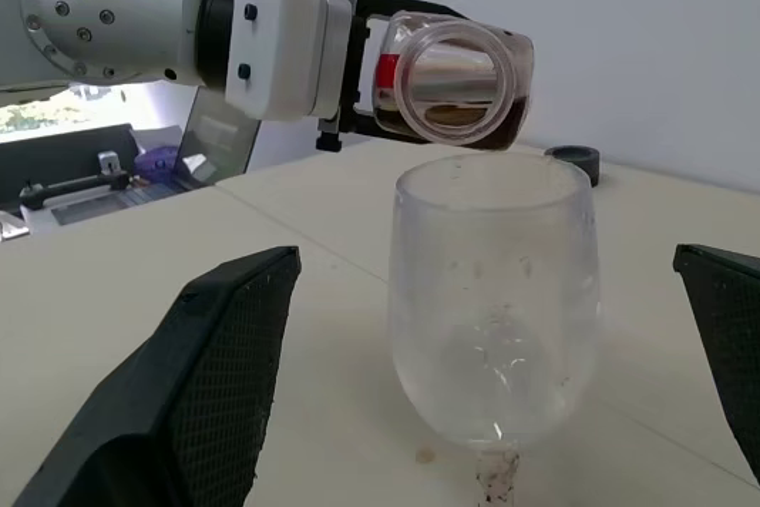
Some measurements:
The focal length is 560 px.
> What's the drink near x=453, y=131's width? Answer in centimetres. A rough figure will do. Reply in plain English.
The width across the drink near x=453, y=131 works out to 5cm.
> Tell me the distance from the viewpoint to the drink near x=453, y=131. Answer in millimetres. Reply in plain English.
The drink near x=453, y=131 sits 195mm from the camera.
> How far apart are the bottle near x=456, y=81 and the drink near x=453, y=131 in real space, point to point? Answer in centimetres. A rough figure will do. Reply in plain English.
The bottle near x=456, y=81 and the drink near x=453, y=131 are 2cm apart.
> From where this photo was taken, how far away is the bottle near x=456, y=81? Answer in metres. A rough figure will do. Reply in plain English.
The bottle near x=456, y=81 appears at a camera distance of 0.19m.
